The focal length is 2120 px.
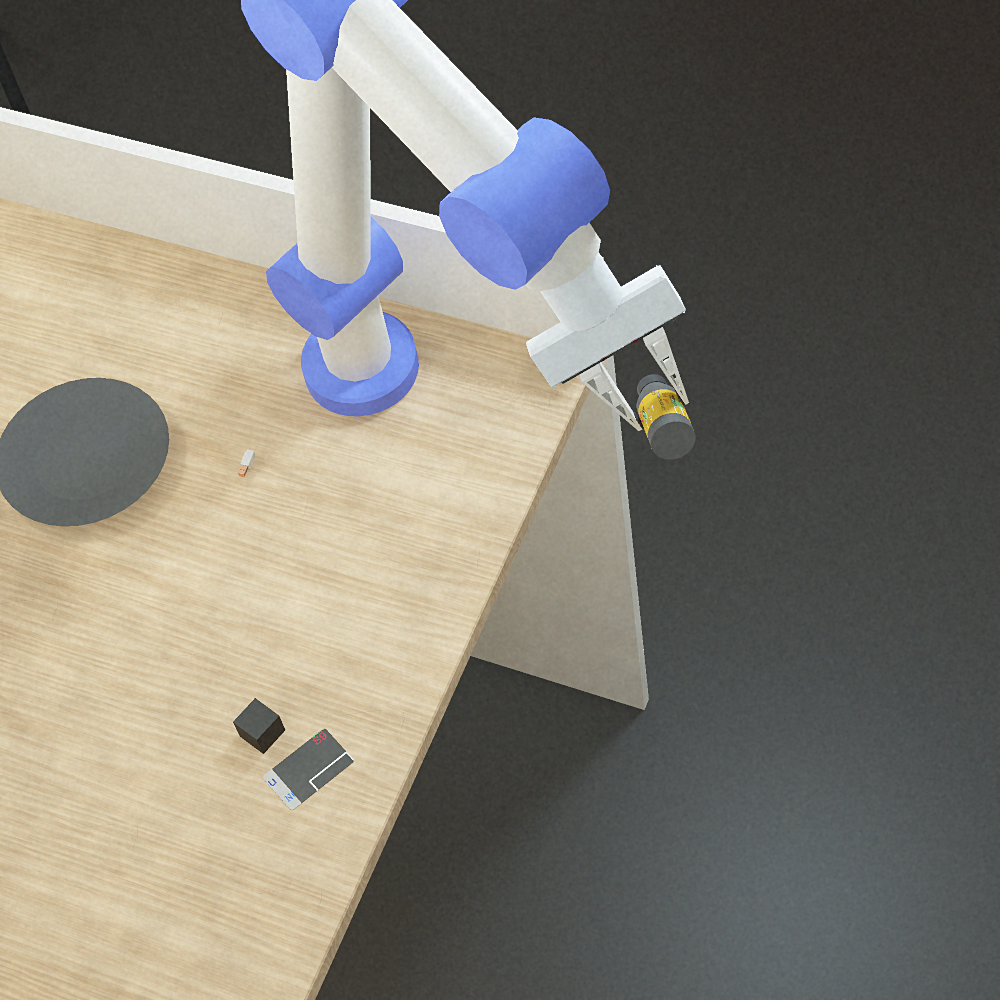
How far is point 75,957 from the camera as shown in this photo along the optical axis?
218.7 cm

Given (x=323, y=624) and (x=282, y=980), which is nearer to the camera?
(x=282, y=980)

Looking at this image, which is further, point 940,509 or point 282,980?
point 940,509

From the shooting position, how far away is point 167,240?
2.687 m

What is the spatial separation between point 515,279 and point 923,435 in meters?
1.778

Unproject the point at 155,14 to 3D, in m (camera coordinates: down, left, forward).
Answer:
(-0.975, 0.692, 4.250)

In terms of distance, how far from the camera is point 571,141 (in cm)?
187.6

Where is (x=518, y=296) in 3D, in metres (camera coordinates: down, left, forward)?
(-0.239, -0.022, 2.486)

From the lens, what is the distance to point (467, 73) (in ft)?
13.367

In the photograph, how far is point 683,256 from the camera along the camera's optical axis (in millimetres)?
3782

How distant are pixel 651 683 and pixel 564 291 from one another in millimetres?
1497

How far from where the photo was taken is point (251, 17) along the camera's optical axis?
1.937 metres

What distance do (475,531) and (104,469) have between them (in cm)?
45.6

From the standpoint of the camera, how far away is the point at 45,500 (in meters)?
2.486

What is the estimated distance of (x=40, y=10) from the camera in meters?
4.291

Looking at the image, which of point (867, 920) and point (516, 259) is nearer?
point (516, 259)

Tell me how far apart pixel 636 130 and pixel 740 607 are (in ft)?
3.399

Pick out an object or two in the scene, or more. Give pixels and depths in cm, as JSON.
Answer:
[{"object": "cube", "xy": [259, 726], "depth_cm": 226.7}, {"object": "plug", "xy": [246, 462], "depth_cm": 248.3}]
